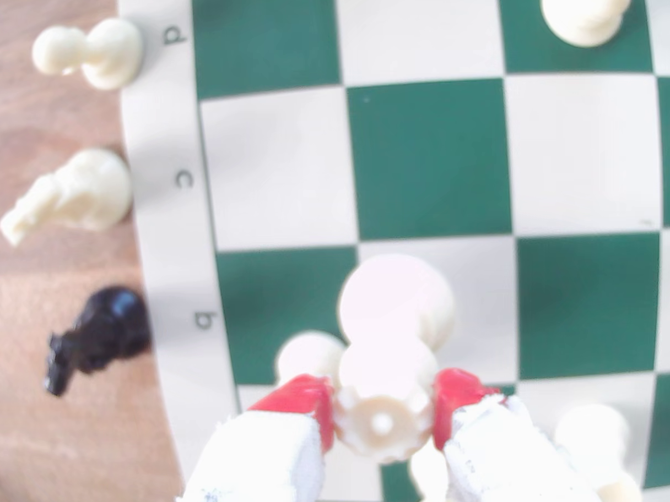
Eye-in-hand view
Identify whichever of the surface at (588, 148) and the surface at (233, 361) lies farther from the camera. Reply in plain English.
Looks like the surface at (233, 361).

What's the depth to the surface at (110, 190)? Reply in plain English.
Estimated at 0.165 meters.

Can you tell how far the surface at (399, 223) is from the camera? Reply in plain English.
About 0.161 meters from the camera.

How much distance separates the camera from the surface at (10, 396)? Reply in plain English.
0.199 meters, roughly.

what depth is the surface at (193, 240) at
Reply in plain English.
Roughly 0.172 meters.

